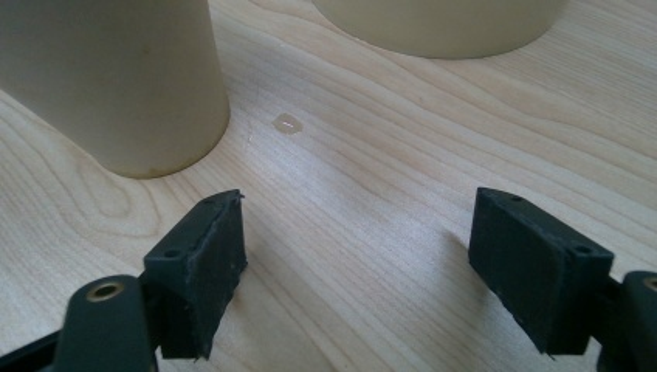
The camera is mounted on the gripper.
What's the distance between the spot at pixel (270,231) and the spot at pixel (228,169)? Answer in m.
~0.03m
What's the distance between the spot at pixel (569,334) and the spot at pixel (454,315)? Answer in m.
~0.04m
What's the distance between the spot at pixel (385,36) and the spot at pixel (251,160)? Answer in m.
~0.08m
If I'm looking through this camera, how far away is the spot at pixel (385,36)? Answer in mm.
~147mm
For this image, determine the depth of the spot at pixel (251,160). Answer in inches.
~5in
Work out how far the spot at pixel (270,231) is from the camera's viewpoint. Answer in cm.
~11cm
